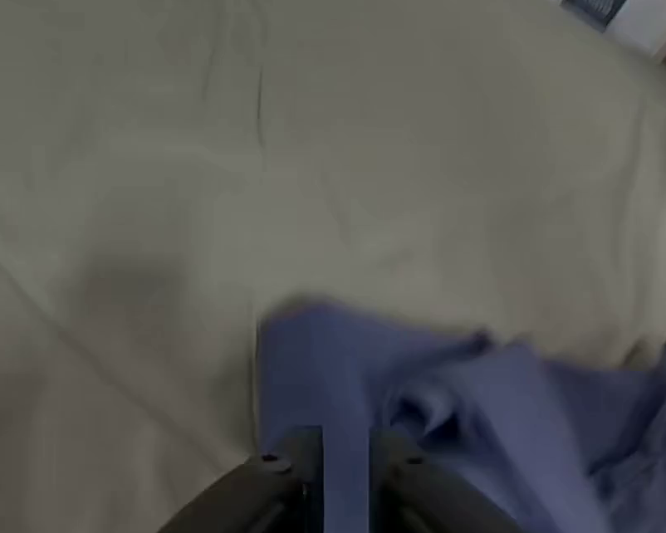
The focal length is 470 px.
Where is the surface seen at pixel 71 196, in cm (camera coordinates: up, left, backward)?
(2.9, 11.7, -18.9)

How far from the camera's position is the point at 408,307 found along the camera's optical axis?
0.232 meters

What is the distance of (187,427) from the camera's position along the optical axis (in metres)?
0.163

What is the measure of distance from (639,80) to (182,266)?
3.100 feet

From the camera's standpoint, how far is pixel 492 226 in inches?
11.60

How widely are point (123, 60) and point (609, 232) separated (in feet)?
1.297

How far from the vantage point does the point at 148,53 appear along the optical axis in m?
0.253

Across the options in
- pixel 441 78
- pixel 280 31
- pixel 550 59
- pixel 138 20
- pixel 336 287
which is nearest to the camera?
pixel 336 287

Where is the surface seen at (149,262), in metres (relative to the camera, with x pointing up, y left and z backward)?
(0.001, 0.077, -0.190)

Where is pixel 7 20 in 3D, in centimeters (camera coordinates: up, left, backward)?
(14.8, 20.6, -22.2)

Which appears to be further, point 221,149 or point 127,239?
point 221,149

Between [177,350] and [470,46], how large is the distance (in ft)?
1.448

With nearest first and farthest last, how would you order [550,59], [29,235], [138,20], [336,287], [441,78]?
[29,235]
[336,287]
[138,20]
[441,78]
[550,59]

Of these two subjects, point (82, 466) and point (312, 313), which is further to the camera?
point (312, 313)

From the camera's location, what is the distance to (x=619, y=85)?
25.98 inches

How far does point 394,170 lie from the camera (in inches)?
11.19

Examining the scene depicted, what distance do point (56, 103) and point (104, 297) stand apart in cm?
11.4

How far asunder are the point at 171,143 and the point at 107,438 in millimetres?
145

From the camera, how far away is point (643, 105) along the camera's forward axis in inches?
26.00

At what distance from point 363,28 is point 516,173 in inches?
7.17

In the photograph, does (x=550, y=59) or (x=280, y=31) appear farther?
(x=550, y=59)

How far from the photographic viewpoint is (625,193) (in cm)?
42.2

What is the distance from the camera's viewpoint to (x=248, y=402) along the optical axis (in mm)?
177
